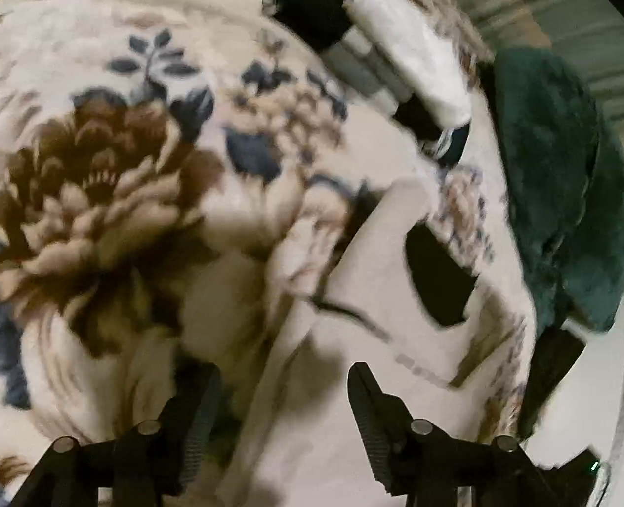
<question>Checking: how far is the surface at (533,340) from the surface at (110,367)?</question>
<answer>30.2 in.</answer>
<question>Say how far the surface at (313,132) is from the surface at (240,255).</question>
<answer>4.8 in.</answer>
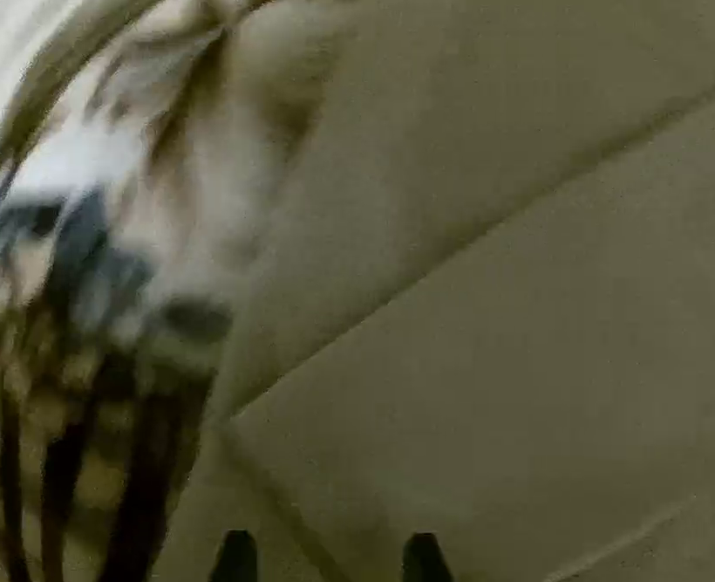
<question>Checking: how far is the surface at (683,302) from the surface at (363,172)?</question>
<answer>3.0 in.</answer>
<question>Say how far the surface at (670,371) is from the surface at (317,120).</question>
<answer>3.9 in.</answer>
